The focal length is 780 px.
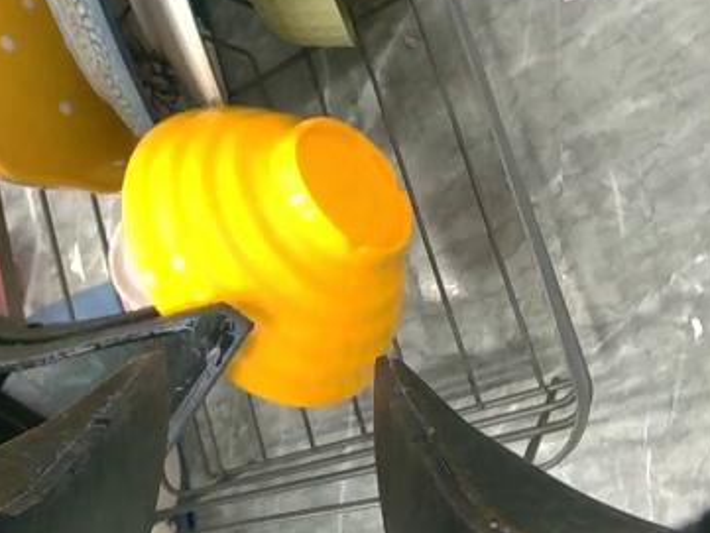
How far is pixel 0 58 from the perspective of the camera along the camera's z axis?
0.356m

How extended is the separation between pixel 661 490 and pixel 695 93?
0.165 meters

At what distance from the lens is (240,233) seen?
0.811 ft

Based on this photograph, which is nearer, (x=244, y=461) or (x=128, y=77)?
(x=128, y=77)

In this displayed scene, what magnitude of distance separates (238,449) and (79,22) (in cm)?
25.6

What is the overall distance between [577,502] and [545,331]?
0.281 m

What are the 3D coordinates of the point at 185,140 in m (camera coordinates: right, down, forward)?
(-0.058, -0.043, 0.264)

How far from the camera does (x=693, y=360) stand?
0.326 metres

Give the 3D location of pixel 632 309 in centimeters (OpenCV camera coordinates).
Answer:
(11.7, 1.9, 33.8)

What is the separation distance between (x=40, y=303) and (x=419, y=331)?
0.923 feet

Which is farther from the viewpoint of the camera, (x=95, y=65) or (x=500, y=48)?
(x=500, y=48)

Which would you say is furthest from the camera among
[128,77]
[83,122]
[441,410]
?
[83,122]

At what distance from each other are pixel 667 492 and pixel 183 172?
237 millimetres

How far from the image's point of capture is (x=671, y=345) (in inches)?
13.00

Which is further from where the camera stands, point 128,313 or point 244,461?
point 244,461

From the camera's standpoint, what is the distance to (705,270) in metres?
0.325

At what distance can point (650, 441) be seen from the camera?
0.333 meters

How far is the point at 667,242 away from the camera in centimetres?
33.2

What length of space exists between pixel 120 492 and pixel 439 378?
281mm

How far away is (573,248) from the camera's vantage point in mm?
350

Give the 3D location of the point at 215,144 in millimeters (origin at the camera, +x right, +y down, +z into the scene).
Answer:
(-48, -42, 262)

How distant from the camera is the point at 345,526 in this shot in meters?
0.402

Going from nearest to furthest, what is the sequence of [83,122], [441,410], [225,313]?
[441,410] → [225,313] → [83,122]
